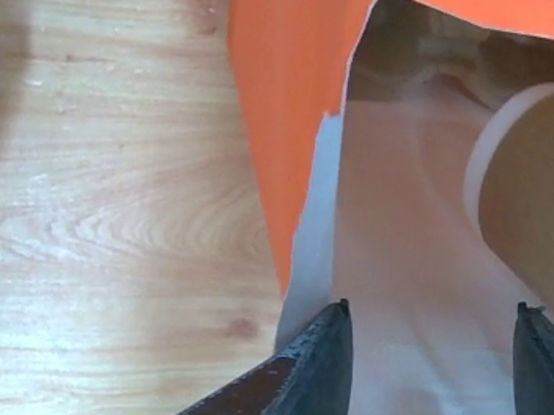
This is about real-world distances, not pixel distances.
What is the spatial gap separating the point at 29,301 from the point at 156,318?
5.9cm

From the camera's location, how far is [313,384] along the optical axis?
102mm

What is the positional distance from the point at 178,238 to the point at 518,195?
0.684 feet

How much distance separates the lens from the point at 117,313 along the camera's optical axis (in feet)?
1.214

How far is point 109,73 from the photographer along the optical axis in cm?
35.7

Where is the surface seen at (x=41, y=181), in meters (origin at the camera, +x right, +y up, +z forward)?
(-0.108, 0.012, 0.358)

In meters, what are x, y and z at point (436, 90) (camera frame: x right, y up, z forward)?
(0.085, 0.063, 0.358)

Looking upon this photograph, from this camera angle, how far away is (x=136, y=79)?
0.359 m

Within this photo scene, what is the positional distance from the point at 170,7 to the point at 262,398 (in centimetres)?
29.5

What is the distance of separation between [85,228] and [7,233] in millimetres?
34

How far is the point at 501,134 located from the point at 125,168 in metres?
0.205

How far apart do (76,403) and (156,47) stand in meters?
0.183

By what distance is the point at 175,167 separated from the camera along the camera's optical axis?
36.7 centimetres

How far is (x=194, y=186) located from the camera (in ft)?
1.212

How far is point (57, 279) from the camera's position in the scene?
14.32 inches

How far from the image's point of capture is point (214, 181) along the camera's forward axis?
370 mm

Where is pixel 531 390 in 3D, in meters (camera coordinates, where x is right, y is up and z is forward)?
(0.039, -0.028, 0.098)

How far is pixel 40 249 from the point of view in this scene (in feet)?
1.185
